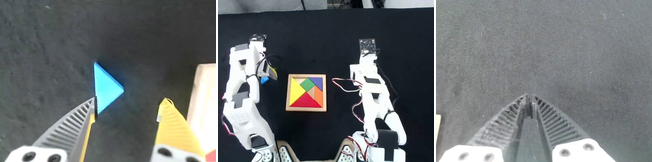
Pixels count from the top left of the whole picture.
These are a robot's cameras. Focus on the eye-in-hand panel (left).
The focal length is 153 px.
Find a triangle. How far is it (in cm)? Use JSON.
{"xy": [106, 88], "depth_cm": 11.8}
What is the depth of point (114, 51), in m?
0.12
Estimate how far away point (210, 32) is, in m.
0.11
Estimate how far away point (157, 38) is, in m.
0.11
